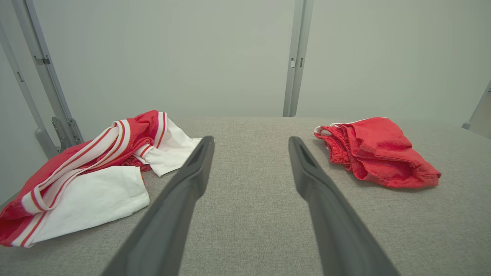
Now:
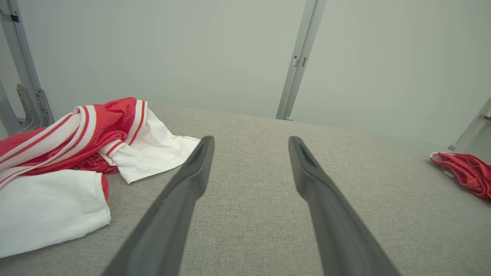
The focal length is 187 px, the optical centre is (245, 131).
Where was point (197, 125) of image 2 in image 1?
[209, 129]
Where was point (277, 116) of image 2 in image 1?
[283, 113]
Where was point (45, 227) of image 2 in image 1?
[103, 209]
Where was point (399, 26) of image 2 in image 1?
[388, 14]
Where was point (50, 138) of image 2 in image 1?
[97, 147]
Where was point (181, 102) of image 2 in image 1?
[194, 115]
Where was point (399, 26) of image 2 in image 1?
[388, 15]
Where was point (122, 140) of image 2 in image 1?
[150, 144]
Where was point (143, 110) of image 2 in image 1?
[164, 119]
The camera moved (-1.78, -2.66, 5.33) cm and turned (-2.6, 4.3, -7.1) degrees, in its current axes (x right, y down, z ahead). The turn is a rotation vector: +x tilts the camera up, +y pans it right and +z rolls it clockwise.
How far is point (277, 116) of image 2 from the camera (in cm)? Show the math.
Same point in image 1: (283, 113)
Lens distortion: small
With the camera's turn undone = (283, 113) rotated by (2.6, -4.3, 7.1) degrees = (271, 109)
Disparity in y = 109 - 116 = -7 px, too small to triangulate
Estimated depth ~ 83.8 cm
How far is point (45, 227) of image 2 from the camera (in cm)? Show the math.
Same point in image 1: (103, 209)
Lens distortion: too large to triangulate
Estimated depth ~ 16.2 cm
